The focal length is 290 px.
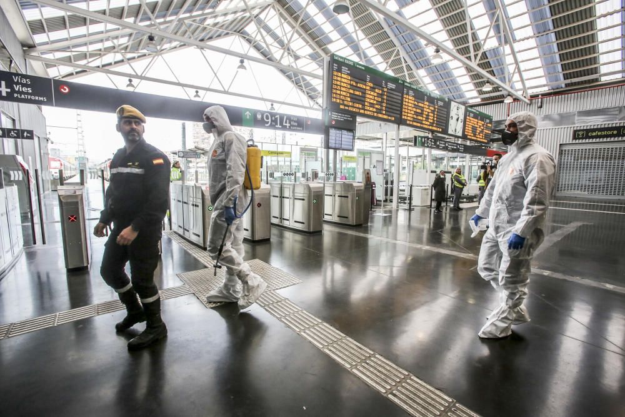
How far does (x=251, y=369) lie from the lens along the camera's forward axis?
1.97 m

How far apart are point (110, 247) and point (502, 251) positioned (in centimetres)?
303

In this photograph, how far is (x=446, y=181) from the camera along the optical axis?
14.2 meters

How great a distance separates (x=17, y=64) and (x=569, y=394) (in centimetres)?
1360

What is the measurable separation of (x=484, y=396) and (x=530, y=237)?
3.94ft

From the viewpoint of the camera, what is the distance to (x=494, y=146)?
1700cm

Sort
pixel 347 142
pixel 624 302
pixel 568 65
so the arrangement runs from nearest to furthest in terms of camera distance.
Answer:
1. pixel 624 302
2. pixel 347 142
3. pixel 568 65

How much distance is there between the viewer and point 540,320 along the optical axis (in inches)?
108

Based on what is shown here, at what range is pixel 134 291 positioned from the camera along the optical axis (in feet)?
7.95

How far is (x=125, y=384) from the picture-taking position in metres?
1.81

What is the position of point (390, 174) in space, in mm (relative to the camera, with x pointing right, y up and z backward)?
(3891, 1705, -14594)

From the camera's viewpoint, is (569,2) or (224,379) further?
(569,2)

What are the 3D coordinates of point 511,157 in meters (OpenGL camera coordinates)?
(1.67, 0.43, -2.46)

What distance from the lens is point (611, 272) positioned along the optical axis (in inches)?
167

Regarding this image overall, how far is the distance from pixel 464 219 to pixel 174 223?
811cm

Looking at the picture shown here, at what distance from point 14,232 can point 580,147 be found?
2160 cm

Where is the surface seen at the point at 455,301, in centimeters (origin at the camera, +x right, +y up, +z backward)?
(153, -100, -314)

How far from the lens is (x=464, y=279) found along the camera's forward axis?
383cm

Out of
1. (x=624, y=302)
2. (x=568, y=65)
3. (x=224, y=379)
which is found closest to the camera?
(x=224, y=379)

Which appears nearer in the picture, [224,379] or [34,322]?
[224,379]

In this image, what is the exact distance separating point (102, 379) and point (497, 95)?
2106cm

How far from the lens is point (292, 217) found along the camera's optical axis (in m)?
6.94
